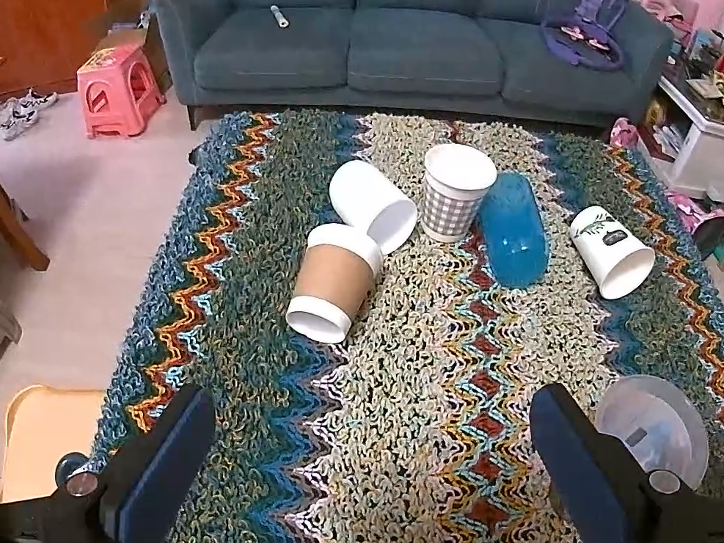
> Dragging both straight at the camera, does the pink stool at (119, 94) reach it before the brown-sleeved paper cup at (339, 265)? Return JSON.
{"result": "no"}
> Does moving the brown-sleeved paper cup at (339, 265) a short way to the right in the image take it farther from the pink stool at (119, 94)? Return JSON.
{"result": "yes"}
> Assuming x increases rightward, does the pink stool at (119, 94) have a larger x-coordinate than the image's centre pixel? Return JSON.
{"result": "no"}
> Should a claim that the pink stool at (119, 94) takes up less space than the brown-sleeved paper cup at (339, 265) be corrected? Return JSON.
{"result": "yes"}
